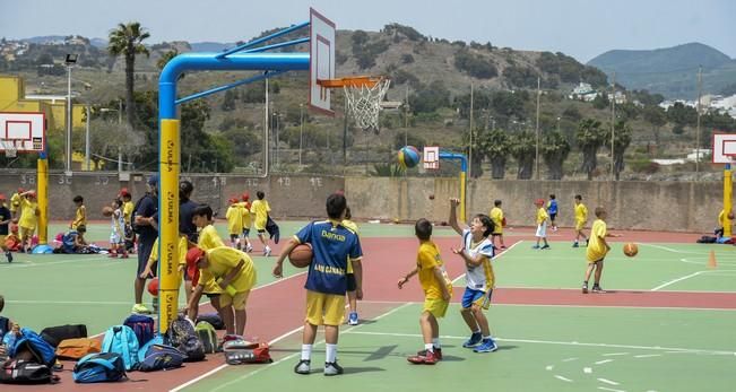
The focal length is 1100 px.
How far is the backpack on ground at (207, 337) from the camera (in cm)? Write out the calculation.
Edges: (201, 321), (215, 352)
Physical span ~ 41.2 cm
Span in the image = sqrt((215 - 201)**2 + (352 - 321)**2) = 34 px
Depth = focal length * physical span / span in the image = 1100 * 41.2 / 34 = 1332.9 cm
